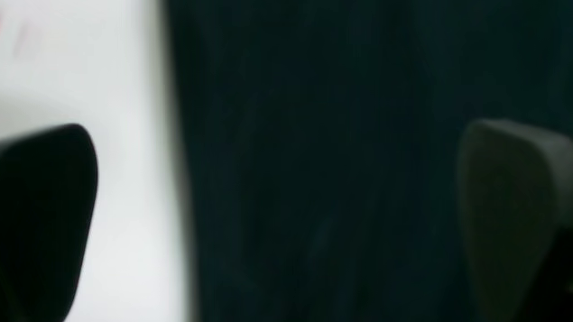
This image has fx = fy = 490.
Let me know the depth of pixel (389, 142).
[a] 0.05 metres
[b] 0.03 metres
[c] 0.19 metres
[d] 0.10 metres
[c]
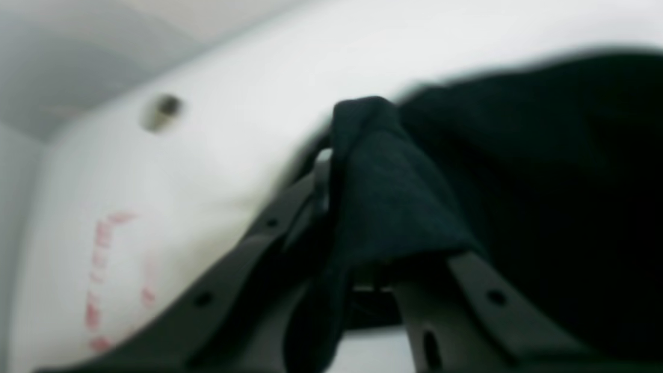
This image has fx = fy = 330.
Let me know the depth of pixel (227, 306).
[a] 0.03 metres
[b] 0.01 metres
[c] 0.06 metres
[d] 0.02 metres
[c]
